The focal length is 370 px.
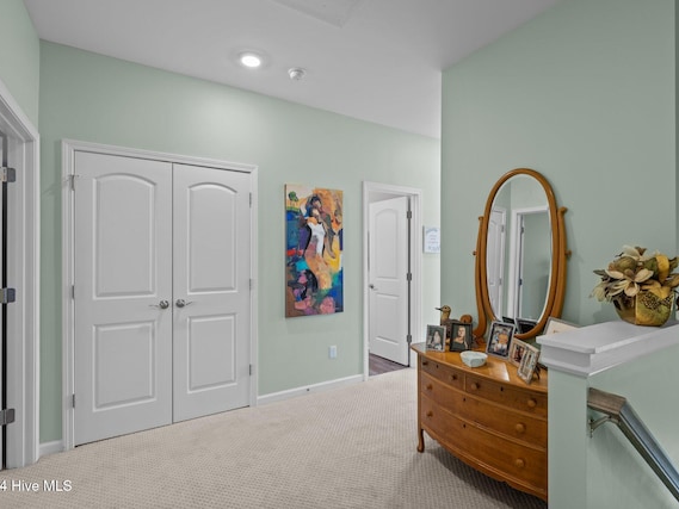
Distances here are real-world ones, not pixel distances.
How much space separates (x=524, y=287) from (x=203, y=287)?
2382mm

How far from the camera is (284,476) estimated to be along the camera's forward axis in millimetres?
2242

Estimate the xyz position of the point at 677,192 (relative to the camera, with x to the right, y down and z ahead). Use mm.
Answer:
(1575, -289, 1713)

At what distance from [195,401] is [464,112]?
3.08 metres

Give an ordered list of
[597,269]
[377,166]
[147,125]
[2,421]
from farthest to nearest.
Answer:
[377,166]
[147,125]
[2,421]
[597,269]

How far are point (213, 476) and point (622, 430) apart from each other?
2123mm

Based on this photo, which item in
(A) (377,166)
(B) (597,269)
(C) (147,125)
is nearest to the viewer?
(B) (597,269)

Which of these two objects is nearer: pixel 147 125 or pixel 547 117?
pixel 547 117

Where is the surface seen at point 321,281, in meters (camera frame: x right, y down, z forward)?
(-0.17, 0.27, 3.62)

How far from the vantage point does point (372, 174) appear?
4.01m

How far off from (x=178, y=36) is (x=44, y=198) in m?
1.40

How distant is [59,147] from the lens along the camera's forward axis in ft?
8.40

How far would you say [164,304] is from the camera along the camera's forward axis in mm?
2882

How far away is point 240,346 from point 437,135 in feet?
10.7

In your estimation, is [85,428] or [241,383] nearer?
[85,428]

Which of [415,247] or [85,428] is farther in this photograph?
[415,247]

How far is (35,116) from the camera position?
243 centimetres

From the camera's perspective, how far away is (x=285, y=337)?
3451 mm

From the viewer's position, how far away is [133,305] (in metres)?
2.78

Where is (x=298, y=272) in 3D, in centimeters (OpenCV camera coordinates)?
(-38, 17, 349)

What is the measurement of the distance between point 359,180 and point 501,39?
5.92ft

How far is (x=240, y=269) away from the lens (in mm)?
3222

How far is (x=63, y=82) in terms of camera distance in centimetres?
257
